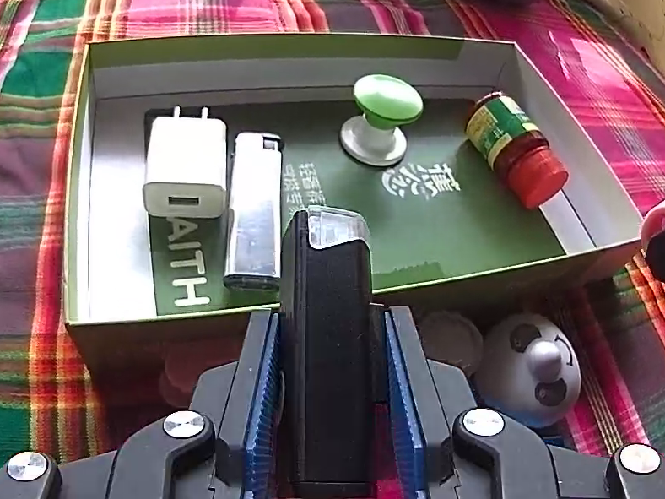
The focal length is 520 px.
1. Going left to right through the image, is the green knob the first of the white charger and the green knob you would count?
no
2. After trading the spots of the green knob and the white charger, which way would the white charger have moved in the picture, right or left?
right
